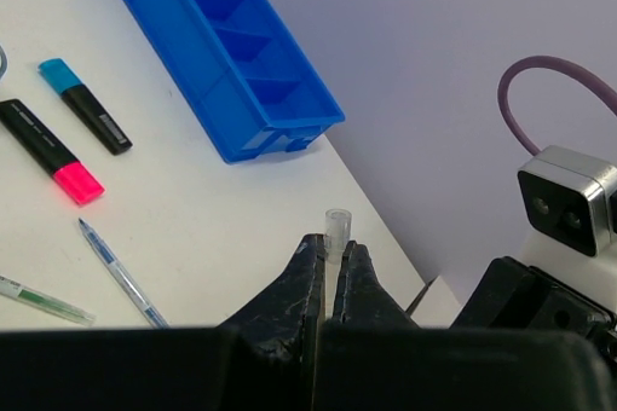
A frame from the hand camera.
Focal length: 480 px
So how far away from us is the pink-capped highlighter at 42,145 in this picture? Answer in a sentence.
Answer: The pink-capped highlighter at 42,145 is at a depth of 0.387m.
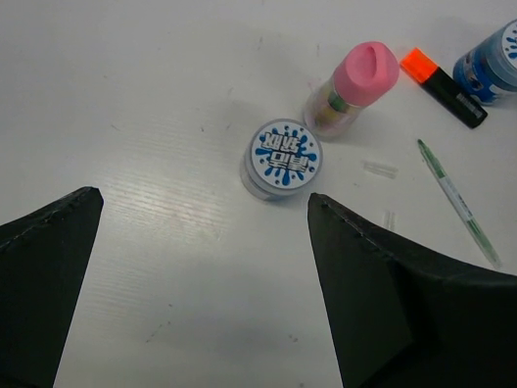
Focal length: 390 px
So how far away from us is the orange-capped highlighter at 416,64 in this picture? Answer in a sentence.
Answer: The orange-capped highlighter at 416,64 is at a depth of 0.408m.
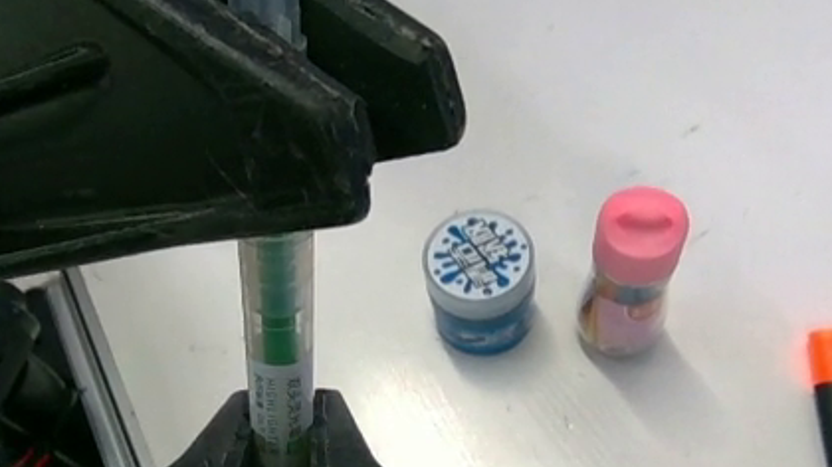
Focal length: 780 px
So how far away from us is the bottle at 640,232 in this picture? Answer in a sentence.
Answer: The bottle at 640,232 is at a depth of 0.370m.
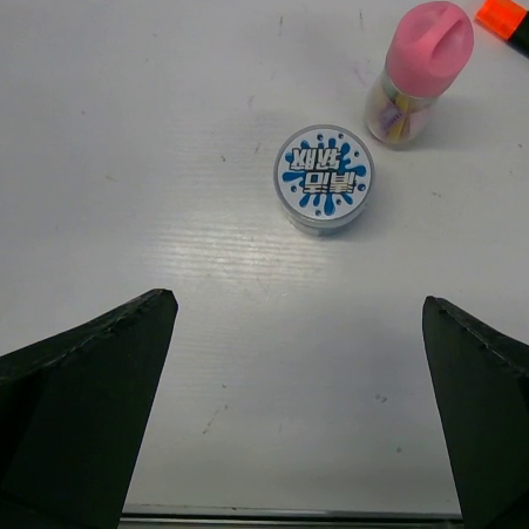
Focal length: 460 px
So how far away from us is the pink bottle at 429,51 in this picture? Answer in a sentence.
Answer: The pink bottle at 429,51 is at a depth of 0.231m.
